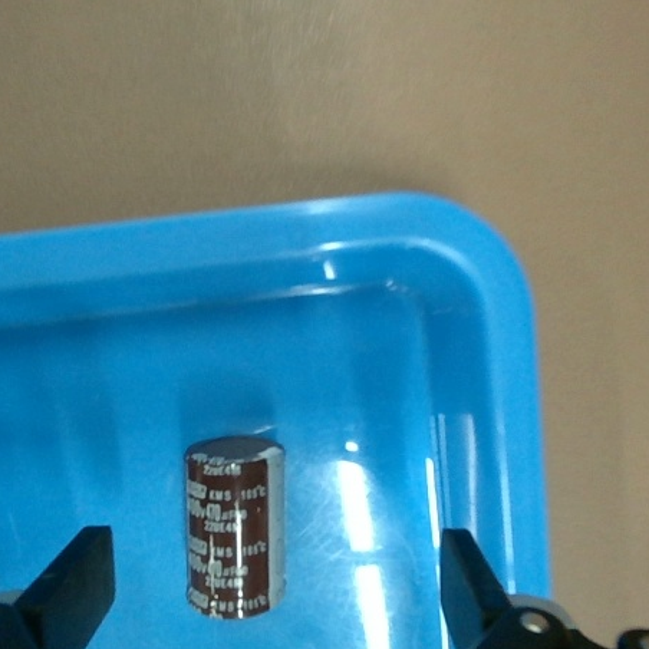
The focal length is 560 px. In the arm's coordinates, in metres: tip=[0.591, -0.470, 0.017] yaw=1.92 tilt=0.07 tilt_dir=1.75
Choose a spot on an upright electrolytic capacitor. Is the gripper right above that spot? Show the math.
Upright electrolytic capacitor: pixel (234, 527)
Going straight down, the gripper lands at: (276, 559)
Gap right in the image ≈ -0.010 m
Gap up in the image ≈ 0.015 m
Image right, in the arm's axes = (cos(yaw), sin(yaw)) = (cos(1.92), sin(1.92)) = (-0.342, 0.940)
Image up, in the arm's axes = (-sin(yaw), cos(yaw)) = (-0.940, -0.342)
Move = gap right × image right + gap up × image up = -0.010 × (-0.342, 0.940) + 0.015 × (-0.940, -0.342) = (-0.011, -0.015) m
Target = tip + move = (0.591, -0.470) + (-0.011, -0.015) = (0.580, -0.485) m
Distance to move = √((-0.011)² + (-0.015)²) = 0.019 m
Lined up (within 0.02 m)? 0.019 < 0.02, so yes
